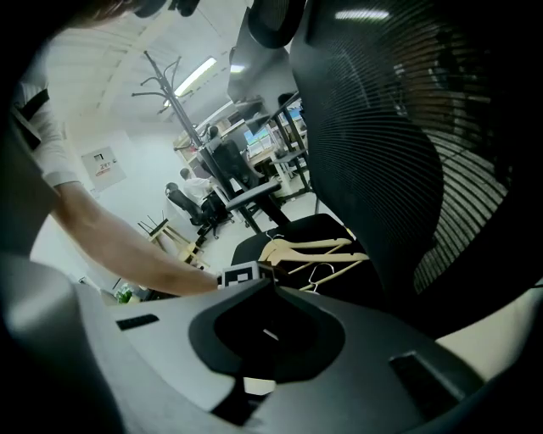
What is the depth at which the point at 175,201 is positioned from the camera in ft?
5.589

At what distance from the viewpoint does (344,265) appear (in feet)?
0.968

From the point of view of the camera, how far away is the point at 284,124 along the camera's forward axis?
6.619ft

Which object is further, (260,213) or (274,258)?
(260,213)

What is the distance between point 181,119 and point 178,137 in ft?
8.005

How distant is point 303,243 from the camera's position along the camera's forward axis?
41.2 cm

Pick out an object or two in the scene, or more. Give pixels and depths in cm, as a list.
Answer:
- coat rack (182, 119): 53.4 cm

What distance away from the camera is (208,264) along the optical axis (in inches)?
58.98

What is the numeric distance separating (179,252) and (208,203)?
33.70 inches

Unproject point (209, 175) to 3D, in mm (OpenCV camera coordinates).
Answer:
(-1253, -849, 2456)

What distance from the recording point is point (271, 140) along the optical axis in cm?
164.4

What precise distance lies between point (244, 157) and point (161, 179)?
5.460ft

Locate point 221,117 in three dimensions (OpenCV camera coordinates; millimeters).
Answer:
(-1012, -2055, 2198)

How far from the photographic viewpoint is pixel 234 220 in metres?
2.154

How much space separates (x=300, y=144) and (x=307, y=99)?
3.256 ft

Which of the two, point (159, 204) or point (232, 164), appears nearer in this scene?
point (232, 164)

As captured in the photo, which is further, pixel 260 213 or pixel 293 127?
pixel 260 213

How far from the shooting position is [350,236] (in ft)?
1.170
